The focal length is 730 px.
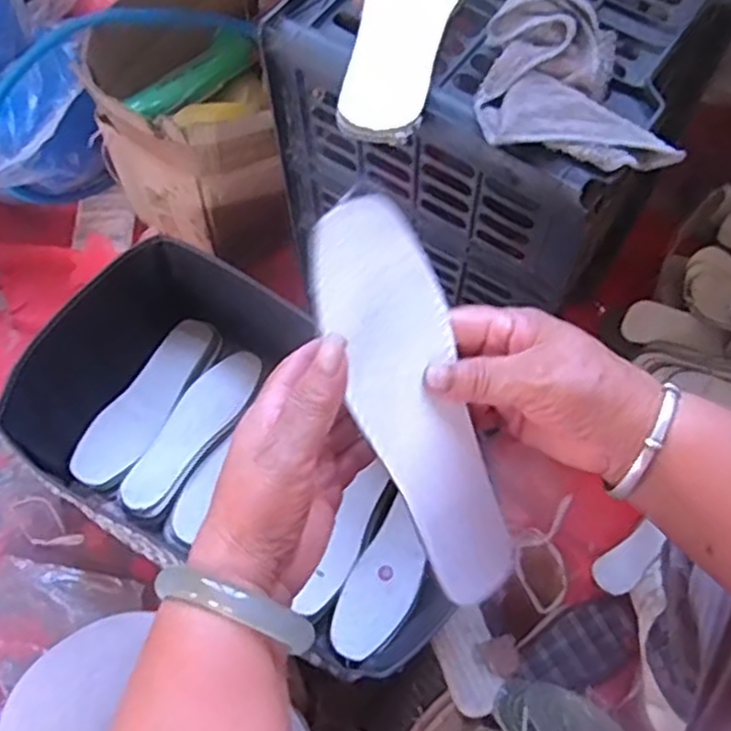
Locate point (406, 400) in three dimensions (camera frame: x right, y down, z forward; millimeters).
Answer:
(21, 18, 366)

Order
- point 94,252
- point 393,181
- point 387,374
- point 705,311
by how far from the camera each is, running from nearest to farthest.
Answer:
1. point 387,374
2. point 393,181
3. point 705,311
4. point 94,252

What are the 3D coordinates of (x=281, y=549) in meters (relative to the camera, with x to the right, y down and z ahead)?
(-0.038, 0.082, 0.326)

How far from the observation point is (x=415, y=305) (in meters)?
0.369

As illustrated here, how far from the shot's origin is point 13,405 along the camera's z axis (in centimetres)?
73.9

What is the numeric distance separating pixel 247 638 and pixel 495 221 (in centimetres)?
36.5

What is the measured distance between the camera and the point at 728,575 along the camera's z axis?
35.3 centimetres

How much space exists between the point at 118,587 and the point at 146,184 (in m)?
0.482

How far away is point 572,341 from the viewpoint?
357mm

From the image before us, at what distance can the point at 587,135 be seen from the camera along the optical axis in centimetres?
45.8

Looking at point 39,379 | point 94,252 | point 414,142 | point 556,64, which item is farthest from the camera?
point 94,252

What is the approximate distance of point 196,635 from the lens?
304 mm

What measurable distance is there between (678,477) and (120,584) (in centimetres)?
66.4

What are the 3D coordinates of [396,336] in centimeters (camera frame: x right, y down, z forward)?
(1.5, -1.4, 36.3)

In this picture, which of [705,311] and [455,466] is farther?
[705,311]

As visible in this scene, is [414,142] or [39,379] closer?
[414,142]

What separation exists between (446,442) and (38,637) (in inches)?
24.89

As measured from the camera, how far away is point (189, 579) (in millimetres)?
319

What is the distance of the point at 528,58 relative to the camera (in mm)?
479

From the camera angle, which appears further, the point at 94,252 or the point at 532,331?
the point at 94,252

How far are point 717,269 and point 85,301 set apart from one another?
0.754 metres

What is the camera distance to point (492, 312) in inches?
14.84

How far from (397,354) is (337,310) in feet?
0.129
